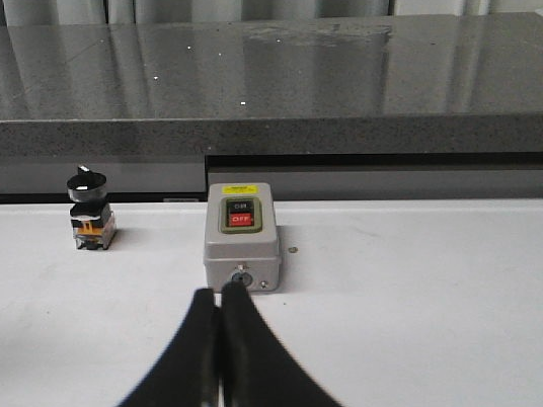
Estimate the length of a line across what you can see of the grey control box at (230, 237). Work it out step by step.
Actual size: about 5.6 cm
Edge pixels: (205, 237), (278, 237)
Size in pixels = 278 - 205 = 73 px
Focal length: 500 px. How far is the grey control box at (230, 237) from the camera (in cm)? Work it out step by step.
Depth = focal length * actual size / size in pixels = 500 * 5.6 / 73 = 38.4 cm
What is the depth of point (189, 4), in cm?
110.0
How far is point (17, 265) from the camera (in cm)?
44.3
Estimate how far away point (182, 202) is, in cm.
53.4
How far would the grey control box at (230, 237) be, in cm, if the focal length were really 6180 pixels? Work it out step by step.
Depth = focal length * actual size / size in pixels = 6180 * 5.6 / 73 = 474.1 cm
